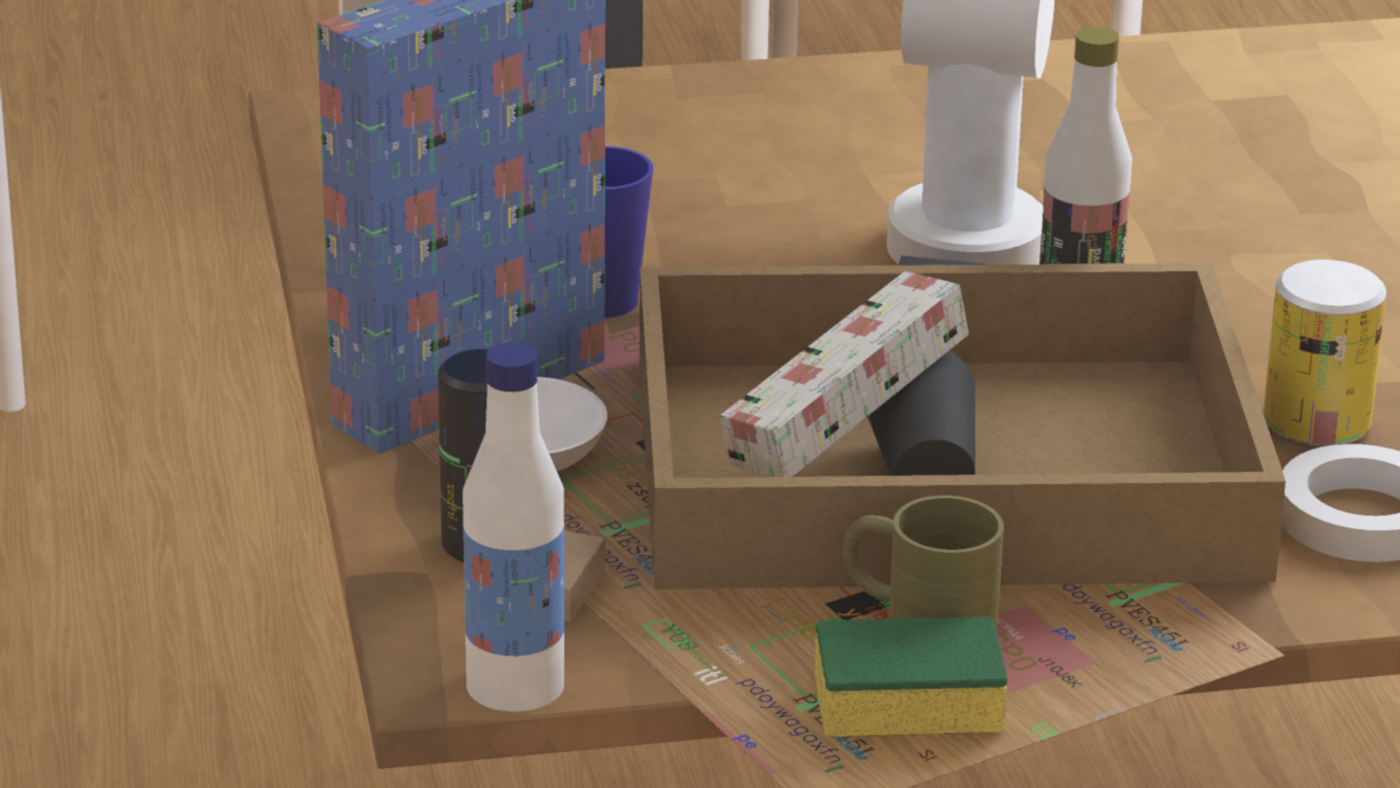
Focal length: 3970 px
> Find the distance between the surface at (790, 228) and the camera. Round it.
approx. 10 feet
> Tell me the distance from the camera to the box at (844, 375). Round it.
approx. 8 feet
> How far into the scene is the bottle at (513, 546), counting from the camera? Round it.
approx. 8 feet
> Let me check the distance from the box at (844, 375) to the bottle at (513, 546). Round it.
approx. 1 foot
